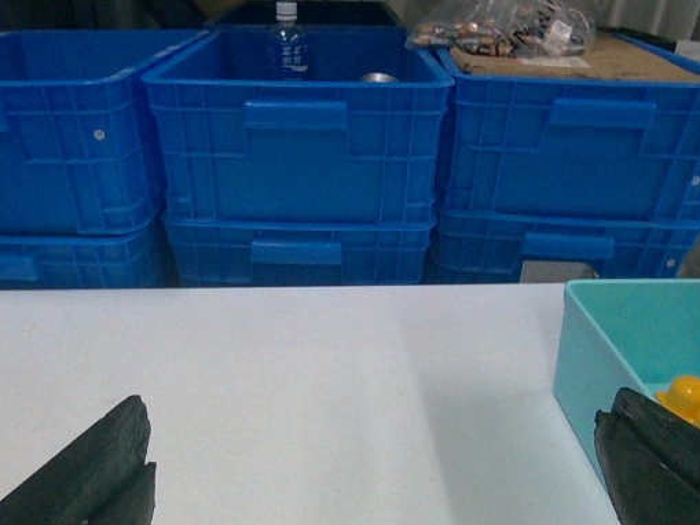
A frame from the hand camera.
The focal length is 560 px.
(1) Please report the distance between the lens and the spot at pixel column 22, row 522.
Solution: approximately 7.0 cm
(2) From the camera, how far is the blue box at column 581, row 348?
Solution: approximately 40.3 cm
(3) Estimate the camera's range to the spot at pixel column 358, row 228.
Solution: approximately 62.9 cm
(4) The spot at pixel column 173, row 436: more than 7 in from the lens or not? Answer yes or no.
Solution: yes
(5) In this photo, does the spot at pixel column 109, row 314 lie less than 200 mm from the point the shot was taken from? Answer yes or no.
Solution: no
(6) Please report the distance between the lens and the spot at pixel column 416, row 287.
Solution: approximately 61.3 cm
